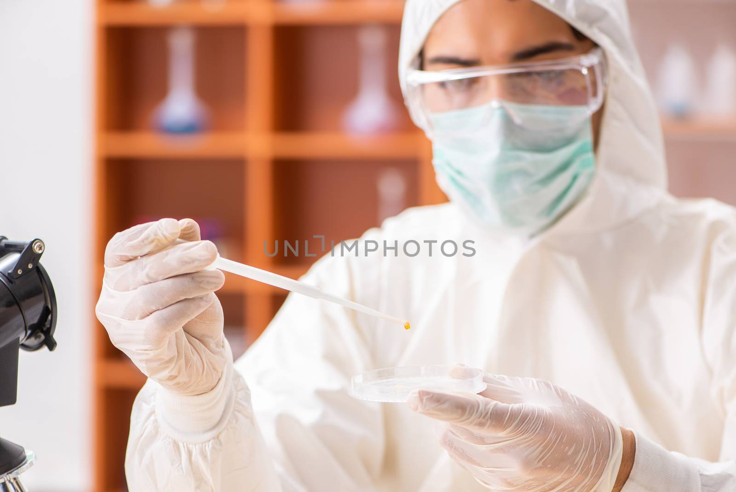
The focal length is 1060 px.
Input: I want to know how far the petri dish lid at (415,380) is from the camera.
Output: Its depth is about 27.3 inches.
Input: Is it the plastic pipette at (297,286) or the goggles lens at (508,88) that's closer to the camera?
Output: Closer: the plastic pipette
Input: Depth estimate for the green surgical mask at (514,162), please.
Output: Maybe 33.5 inches.
Input: How long would the petri dish lid at (415,380) be if I held it up to a ruler?
Output: around 3.3 inches
